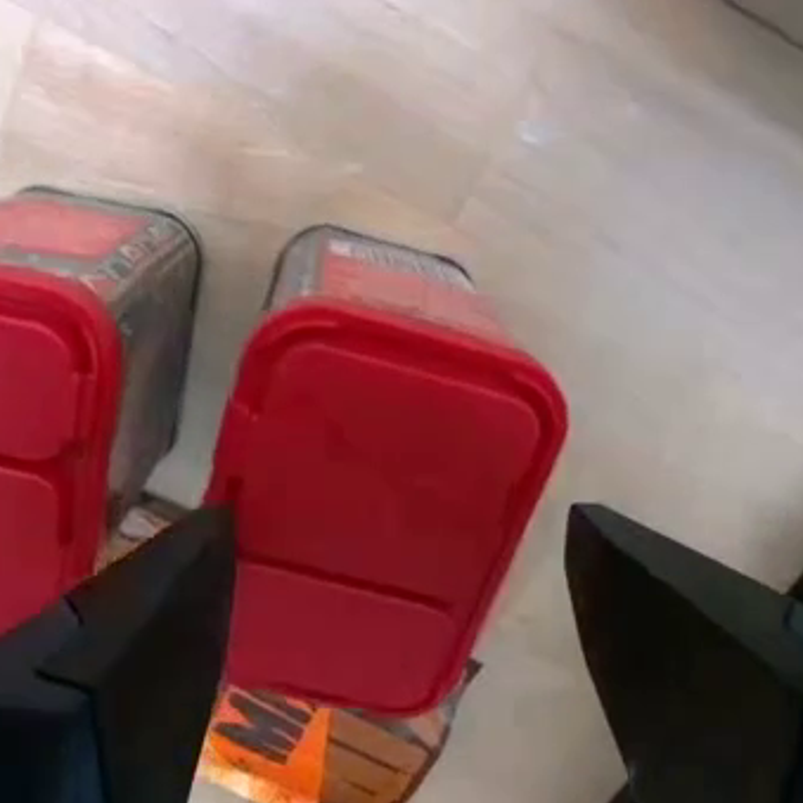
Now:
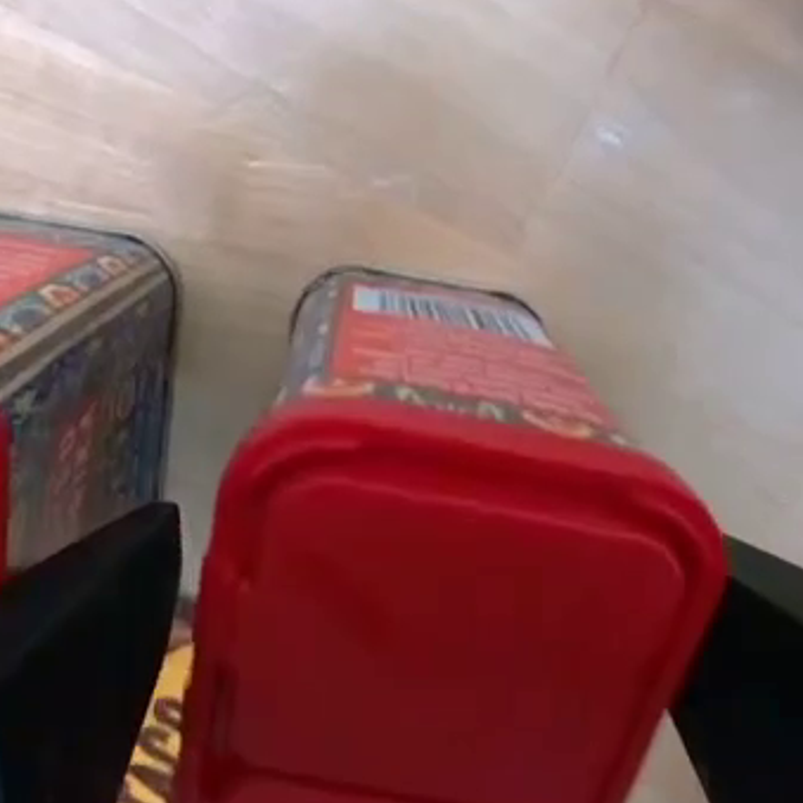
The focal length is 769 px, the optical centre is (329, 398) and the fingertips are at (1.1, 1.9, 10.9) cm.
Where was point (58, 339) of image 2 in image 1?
[138, 285]
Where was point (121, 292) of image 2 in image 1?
[170, 254]
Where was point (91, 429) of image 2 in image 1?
[147, 359]
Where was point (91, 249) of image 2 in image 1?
[141, 221]
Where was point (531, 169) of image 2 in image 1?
[469, 159]
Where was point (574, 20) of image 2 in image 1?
[501, 44]
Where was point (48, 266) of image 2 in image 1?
[119, 232]
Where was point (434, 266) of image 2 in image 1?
[390, 232]
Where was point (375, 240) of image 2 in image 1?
[343, 213]
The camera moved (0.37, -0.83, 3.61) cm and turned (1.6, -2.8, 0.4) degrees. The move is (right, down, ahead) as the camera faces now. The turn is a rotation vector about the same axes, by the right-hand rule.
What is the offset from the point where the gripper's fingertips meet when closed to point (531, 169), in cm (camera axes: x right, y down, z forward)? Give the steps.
In image 1: (469, 159)
Lens distortion: small
With the camera's turn undone = (469, 159) rotated by (-1.6, 2.8, -0.4) degrees = (505, 179)
Shift in x = 505 − 531 = -26 px
Pixels from centre = 505 − 329 = 176 px
Depth = (focal length × move right − pixels from centre × move ahead) ÷ shift = (769 × 0.37 − 176 × 3.61) ÷ (-26) = (284.53 − 635.36) ÷ (-26) = -350.83 ÷ (-26) = 13.5 cm
Right of the camera = (x − centre x) × depth ÷ focal length = (531 − 329) × 13.5 ÷ 769 = 3.5 cm
Down from the camera = (y − centre y) × depth ÷ focal length = (169 − 398) × 13.5 ÷ 769 = -4.0 cm
From the fingertips = (right, down, depth) − fingertips = (3.5, -4.0, 13.5) − (1.1, 1.9, 10.9) = (2.4, -5.9, 2.6) cm
Between the fingers? no
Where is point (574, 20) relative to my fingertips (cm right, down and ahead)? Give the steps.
In image 1: (501, 44)
Lens distortion: small
With the camera's turn undone = (501, 44) rotated by (-1.6, 2.8, -0.4) degrees = (536, 64)
Shift in y = 64 − 20 = 44 px
Pixels from centre = 64 − 398 = -334 px
Depth = (focal length × move down − pixels from centre × move ahead) ÷ shift = (769 × (-0.83) − (-334) × 3.61) ÷ 44 = (-638.27 − (-1205.74)) ÷ 44 = 567.47 ÷ 44 = 12.9 cm
Right of the camera = (x − centre x) × depth ÷ focal length = (574 − 329) × 12.9 ÷ 769 = 4.1 cm
Down from the camera = (y − centre y) × depth ÷ focal length = (20 − 398) × 12.9 ÷ 769 = -6.3 cm
From the fingertips = (right, down, depth) − fingertips = (4.1, -6.3, 12.9) − (1.1, 1.9, 10.9) = (3.0, -8.2, 2.0) cm
Between the fingers? no
